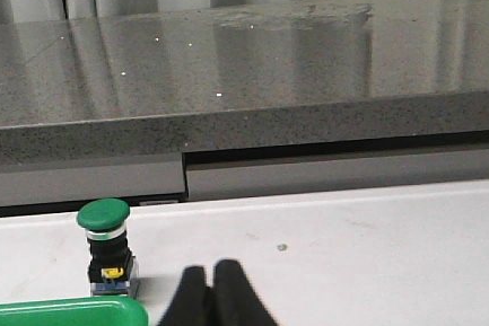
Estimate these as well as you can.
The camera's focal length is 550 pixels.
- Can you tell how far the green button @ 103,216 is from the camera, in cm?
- 39.3 cm.
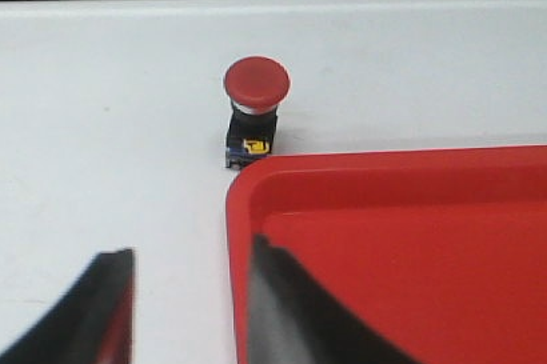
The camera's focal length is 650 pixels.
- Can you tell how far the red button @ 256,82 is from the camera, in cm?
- 37.9 cm.
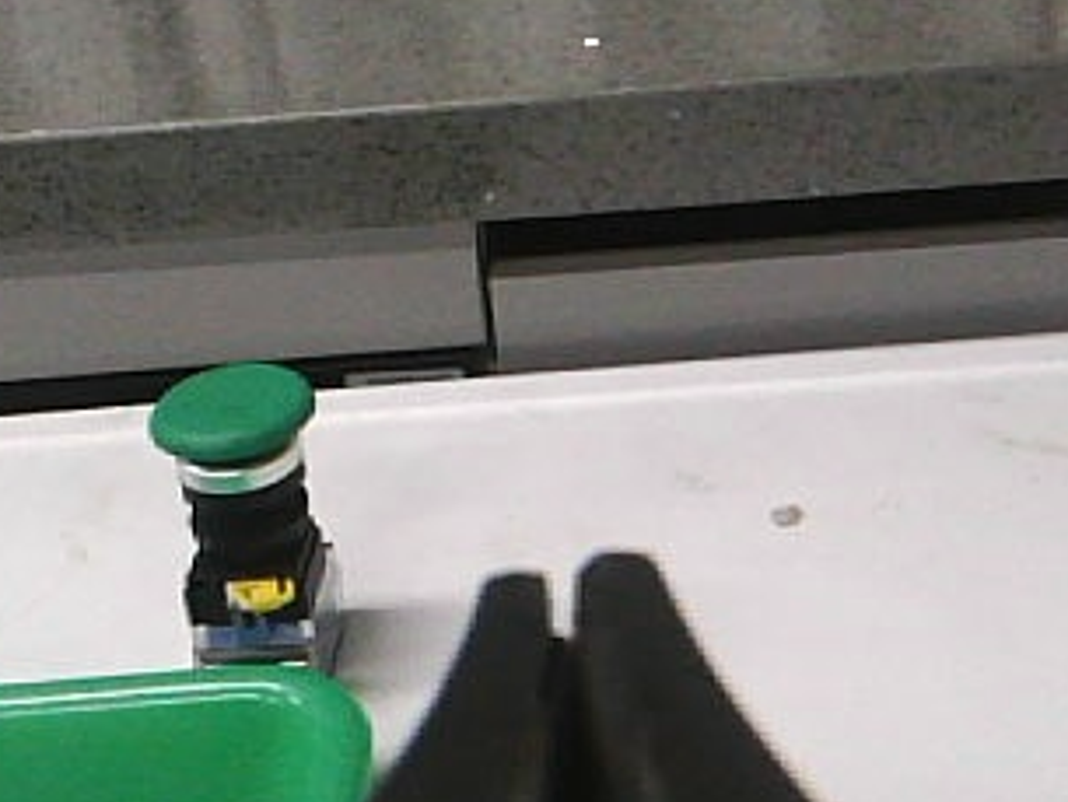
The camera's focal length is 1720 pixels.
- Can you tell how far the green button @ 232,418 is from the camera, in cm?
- 39.5 cm.
